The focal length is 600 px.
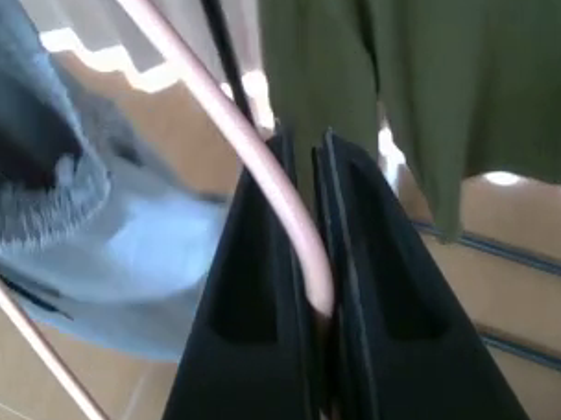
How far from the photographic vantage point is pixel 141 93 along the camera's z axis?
48.02 inches

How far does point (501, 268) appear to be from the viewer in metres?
1.02

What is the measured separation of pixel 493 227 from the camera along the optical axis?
1.04 m

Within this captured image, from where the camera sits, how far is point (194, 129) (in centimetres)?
117.5

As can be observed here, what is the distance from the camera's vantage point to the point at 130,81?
1.21m

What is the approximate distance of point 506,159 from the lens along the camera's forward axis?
658 mm

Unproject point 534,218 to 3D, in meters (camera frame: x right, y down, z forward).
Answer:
(0.429, 0.013, 1.033)

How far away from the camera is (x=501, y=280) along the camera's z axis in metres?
1.01

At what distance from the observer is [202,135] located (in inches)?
46.28

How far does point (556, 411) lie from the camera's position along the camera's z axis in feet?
3.08
